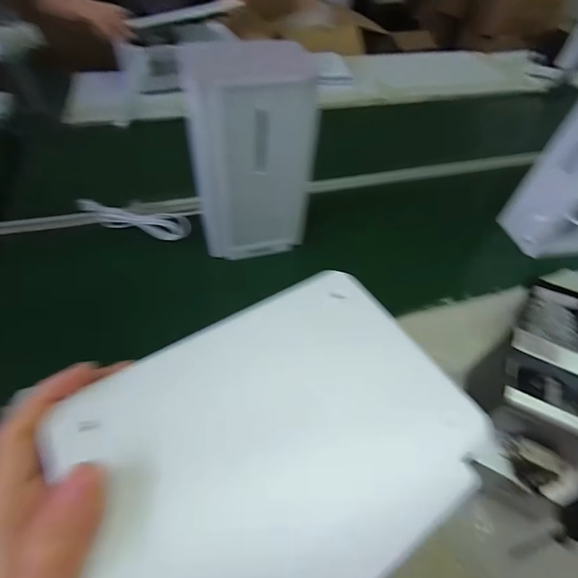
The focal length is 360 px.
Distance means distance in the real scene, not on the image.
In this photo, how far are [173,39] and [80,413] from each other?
133.7 cm

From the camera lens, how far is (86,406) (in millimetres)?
175

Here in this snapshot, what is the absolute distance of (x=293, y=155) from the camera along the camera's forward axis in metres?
0.603

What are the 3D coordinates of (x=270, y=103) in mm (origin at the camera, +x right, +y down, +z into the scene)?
(-27, -271, 526)

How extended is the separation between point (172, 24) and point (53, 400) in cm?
133.9

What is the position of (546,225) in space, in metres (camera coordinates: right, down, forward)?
(0.527, -0.130, 0.737)

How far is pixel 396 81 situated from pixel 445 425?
1.461 metres

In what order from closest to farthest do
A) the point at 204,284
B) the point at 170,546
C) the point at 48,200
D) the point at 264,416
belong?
the point at 170,546 < the point at 264,416 < the point at 204,284 < the point at 48,200

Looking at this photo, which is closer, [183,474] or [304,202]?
[183,474]

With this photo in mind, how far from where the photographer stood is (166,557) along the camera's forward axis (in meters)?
0.149

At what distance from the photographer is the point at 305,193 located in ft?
2.222

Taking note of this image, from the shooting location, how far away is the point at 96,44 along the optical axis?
1719mm

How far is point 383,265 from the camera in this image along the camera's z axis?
2.742 feet

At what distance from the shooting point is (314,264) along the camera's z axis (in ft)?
2.792

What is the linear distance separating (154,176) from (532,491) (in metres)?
1.122

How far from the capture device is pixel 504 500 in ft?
1.503

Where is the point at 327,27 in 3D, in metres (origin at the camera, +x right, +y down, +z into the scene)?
(0.167, -1.133, 1.563)

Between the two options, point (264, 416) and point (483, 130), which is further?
point (483, 130)

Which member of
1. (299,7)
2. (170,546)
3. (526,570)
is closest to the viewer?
(170,546)

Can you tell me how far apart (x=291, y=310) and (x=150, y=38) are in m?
1.283

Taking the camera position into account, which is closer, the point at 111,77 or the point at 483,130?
the point at 111,77

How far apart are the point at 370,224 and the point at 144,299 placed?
0.507m

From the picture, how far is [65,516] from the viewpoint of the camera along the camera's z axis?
0.143 metres
